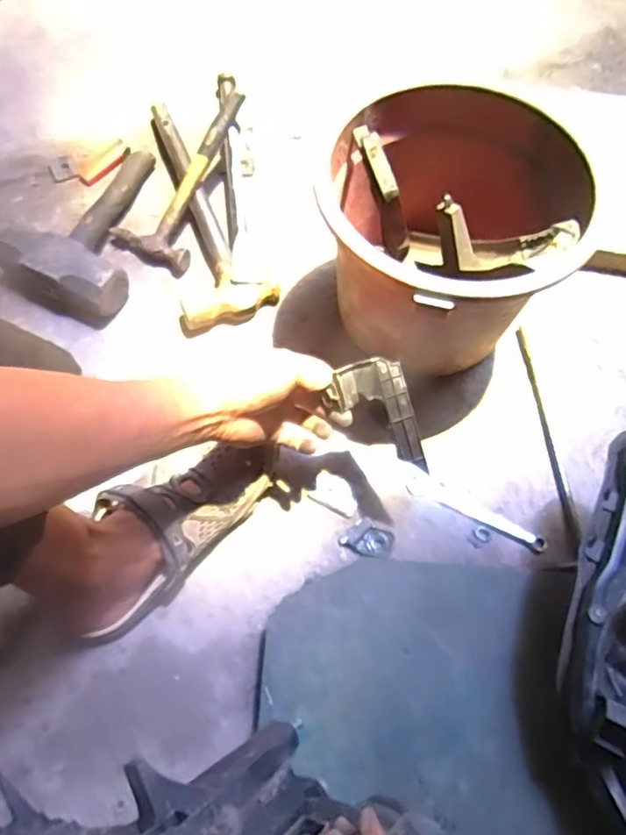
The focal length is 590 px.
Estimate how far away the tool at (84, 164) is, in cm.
80.4
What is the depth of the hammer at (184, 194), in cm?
75.5
